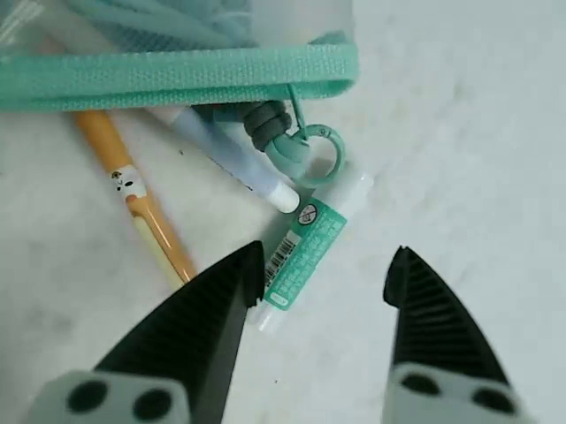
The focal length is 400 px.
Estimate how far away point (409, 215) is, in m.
0.195
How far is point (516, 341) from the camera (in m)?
0.218
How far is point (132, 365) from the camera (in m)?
0.083
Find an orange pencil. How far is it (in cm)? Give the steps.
Position in the image: (95, 123)
Edge pixels: (125, 201), (148, 188)
Span in pixels = √((148 - 125)² + (201 - 188)²) = 26 px
True span ≈ 1.0 cm
Distance = focal length · true span / span in pixels = 400 · 1.0 / 26 = 15.4 cm
